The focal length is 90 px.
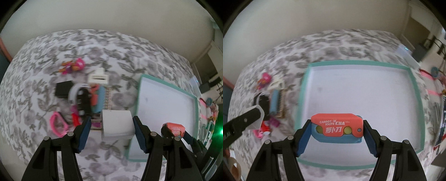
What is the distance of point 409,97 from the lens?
6.64 inches

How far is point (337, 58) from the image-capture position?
0.239 metres

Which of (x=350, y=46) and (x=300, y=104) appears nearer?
(x=300, y=104)

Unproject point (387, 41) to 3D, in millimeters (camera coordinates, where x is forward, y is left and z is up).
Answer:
(262, -225, 244)

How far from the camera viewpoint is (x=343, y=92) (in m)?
0.196

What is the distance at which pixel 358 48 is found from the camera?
249 millimetres

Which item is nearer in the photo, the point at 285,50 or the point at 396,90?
the point at 396,90

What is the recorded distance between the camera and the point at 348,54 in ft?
0.791

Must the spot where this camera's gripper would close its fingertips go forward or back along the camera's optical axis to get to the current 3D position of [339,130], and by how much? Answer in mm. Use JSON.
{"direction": "back", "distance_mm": 28}

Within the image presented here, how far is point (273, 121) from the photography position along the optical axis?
6.96 inches

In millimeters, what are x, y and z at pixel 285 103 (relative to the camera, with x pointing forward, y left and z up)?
(205, 139, -15)

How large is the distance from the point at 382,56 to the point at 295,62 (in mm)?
295

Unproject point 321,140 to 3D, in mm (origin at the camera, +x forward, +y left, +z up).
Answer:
(102, 19, -56)

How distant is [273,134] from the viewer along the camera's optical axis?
0.175 m

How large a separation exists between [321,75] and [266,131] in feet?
0.724

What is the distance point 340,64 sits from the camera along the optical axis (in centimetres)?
20.0

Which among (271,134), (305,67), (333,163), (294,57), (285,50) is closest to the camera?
(333,163)

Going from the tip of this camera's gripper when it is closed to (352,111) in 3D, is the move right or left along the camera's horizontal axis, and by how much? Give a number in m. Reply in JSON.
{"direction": "right", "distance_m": 0.033}

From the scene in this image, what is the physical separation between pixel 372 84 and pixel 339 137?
0.153 metres

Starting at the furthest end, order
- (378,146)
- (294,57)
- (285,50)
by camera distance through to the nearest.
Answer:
(285,50) > (294,57) > (378,146)

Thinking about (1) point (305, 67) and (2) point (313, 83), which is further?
(1) point (305, 67)

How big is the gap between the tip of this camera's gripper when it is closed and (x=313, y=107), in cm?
8.2

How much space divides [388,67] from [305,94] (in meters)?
0.234

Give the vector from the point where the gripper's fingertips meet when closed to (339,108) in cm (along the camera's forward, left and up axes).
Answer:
(5.4, -0.5, 1.5)

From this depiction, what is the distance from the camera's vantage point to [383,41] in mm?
264

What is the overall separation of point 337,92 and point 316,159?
0.160 metres

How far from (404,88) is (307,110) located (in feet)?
0.843
